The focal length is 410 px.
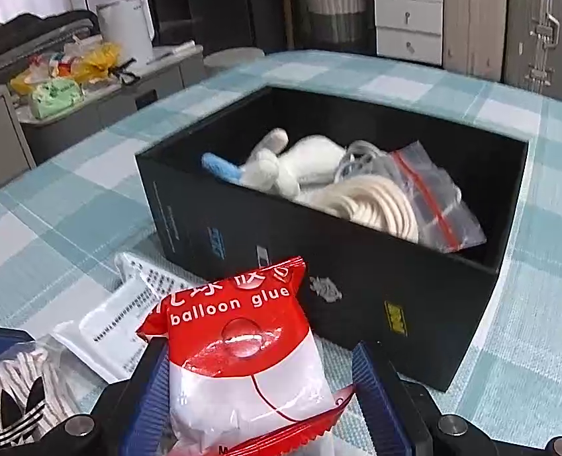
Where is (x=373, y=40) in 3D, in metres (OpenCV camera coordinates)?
(0.490, -0.986, 1.937)

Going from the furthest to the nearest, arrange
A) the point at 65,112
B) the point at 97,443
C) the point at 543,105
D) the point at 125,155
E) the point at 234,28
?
the point at 234,28 > the point at 65,112 > the point at 543,105 > the point at 125,155 > the point at 97,443

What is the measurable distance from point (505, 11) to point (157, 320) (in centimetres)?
191.6

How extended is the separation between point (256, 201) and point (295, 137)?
0.411 ft

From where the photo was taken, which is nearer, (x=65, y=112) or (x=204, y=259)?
(x=204, y=259)

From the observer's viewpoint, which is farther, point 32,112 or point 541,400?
point 32,112

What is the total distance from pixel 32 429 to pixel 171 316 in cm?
8.8

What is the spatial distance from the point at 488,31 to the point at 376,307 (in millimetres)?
1862

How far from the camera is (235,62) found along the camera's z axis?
162.1 centimetres

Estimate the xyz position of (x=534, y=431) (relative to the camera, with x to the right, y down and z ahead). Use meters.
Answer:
(0.113, 0.087, 0.136)

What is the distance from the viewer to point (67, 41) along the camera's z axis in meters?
1.58

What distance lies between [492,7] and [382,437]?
6.283 ft

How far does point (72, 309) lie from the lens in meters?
0.21

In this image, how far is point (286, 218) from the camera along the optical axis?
158 mm

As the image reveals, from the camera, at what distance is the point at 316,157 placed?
9.48 inches

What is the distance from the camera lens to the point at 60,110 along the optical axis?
0.82 meters

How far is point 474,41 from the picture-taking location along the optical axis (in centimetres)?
157.0

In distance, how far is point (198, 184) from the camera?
18.0 cm

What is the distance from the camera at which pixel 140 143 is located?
389 mm

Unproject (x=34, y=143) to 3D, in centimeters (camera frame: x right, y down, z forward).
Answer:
(-57.5, -20.6, 81.6)

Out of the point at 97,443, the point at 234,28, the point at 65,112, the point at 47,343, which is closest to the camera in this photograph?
the point at 97,443

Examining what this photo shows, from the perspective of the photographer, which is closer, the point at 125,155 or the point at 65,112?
the point at 125,155

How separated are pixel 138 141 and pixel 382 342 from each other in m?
0.33
